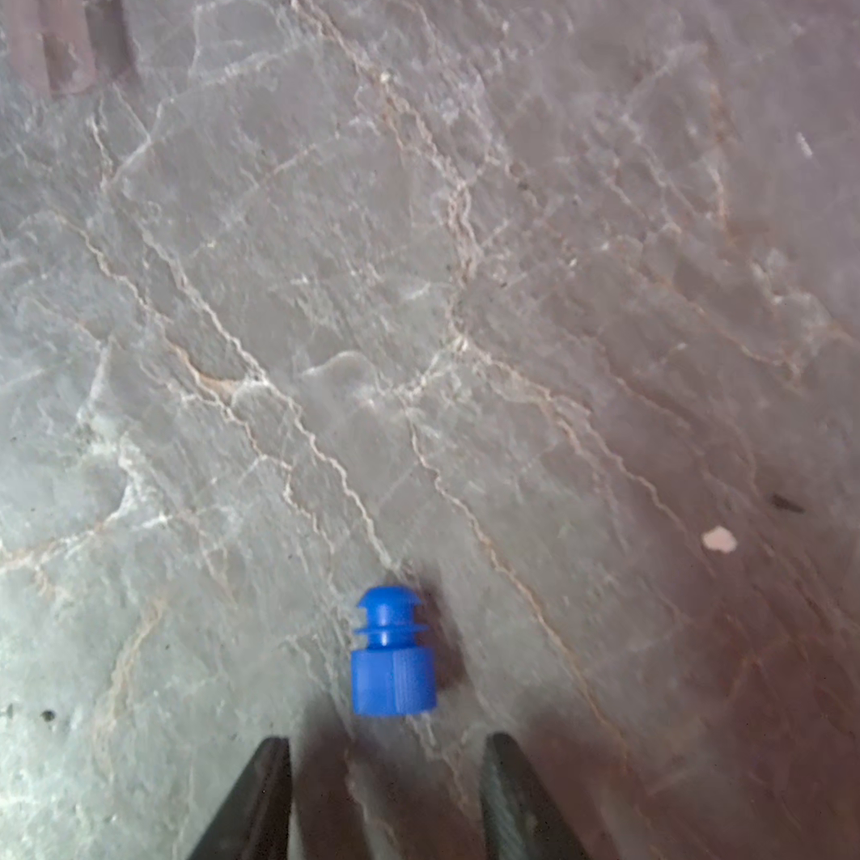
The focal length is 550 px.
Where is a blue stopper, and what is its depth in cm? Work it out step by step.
Location: (395, 670)
Endpoints: (353, 652), (428, 650)
Apparent size = √((428 - 353)² + (652 - 650)²) = 75 px
Actual size ≈ 1.4 cm
Depth = focal length · actual size / apparent size = 550 · 1.4 / 75 = 10.3 cm
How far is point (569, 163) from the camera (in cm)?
13.3
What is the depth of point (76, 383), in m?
0.112
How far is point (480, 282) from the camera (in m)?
0.125
